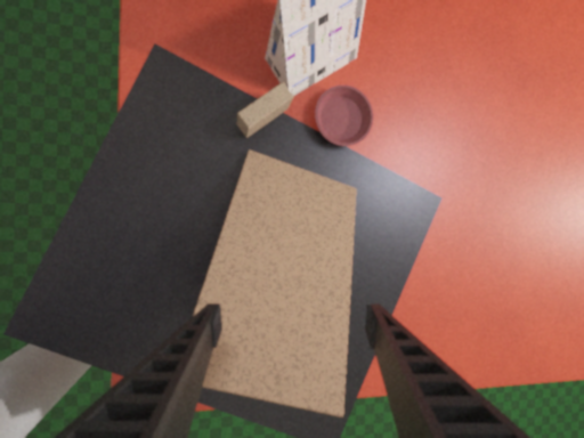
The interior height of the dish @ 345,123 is 0.010 meters.
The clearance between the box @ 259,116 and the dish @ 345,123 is 0.028 meters.
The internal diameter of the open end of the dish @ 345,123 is 0.059 meters.
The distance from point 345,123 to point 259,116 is 0.103 meters.
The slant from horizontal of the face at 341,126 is 0°.
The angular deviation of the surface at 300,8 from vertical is 25°.
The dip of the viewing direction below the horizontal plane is 79°.
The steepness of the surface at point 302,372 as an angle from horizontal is 32°.
